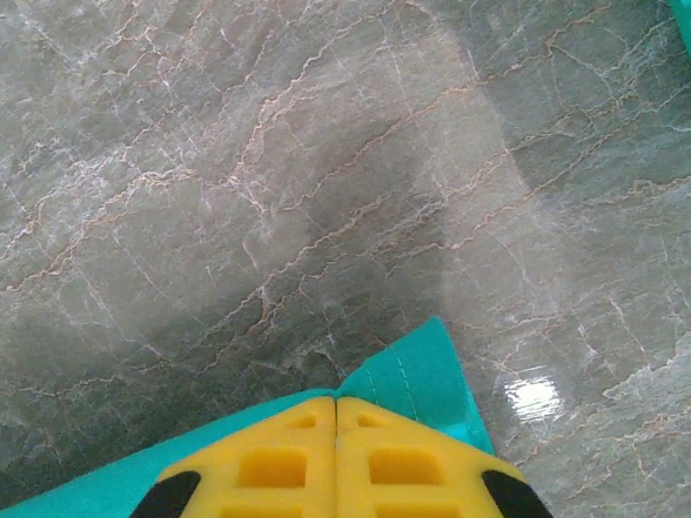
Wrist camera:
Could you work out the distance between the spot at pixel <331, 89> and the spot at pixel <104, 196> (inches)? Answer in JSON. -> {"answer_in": 3.8}
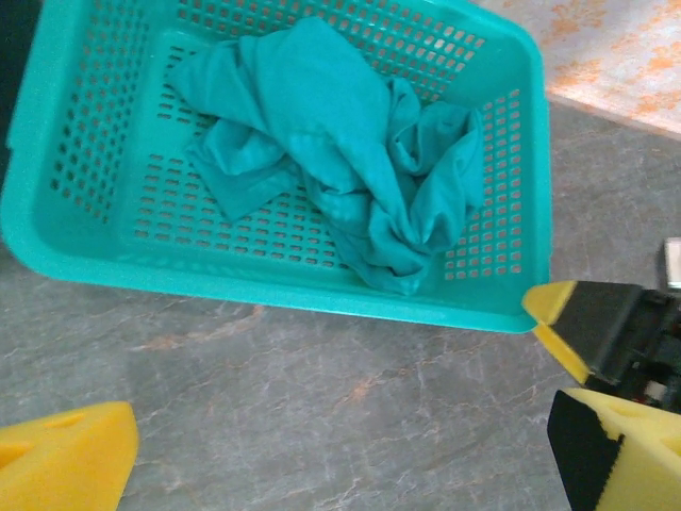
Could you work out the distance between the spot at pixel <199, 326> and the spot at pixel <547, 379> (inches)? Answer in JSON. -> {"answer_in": 13.9}
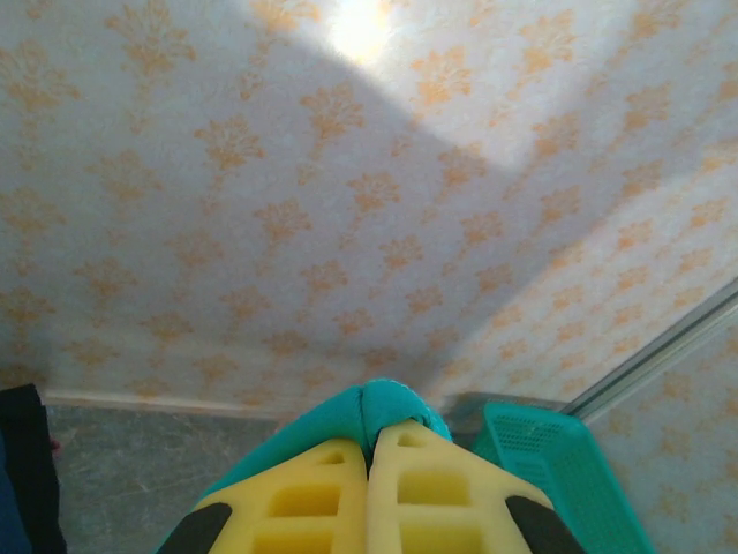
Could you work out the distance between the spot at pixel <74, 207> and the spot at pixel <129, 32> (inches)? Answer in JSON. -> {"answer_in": 6.4}
